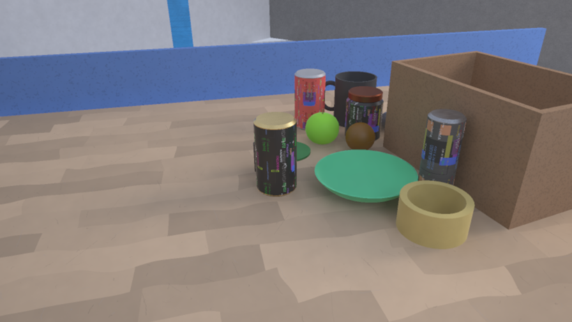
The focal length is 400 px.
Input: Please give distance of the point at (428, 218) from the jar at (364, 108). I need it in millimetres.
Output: About 324 millimetres.
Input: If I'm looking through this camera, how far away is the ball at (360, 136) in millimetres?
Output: About 749 millimetres.
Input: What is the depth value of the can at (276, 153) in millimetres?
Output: About 603 millimetres.
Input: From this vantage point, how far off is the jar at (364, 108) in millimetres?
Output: About 780 millimetres.
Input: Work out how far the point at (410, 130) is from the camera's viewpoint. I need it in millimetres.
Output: About 716 millimetres.
